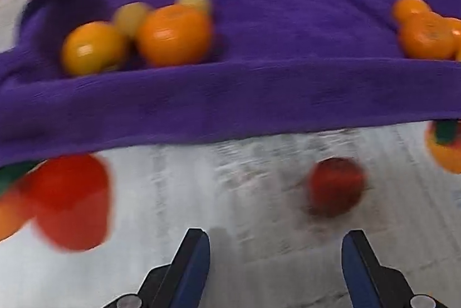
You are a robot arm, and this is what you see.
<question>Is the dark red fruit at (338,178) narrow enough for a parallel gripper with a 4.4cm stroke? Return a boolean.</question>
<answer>true</answer>
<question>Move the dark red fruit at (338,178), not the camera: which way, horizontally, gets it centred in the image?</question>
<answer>left</answer>
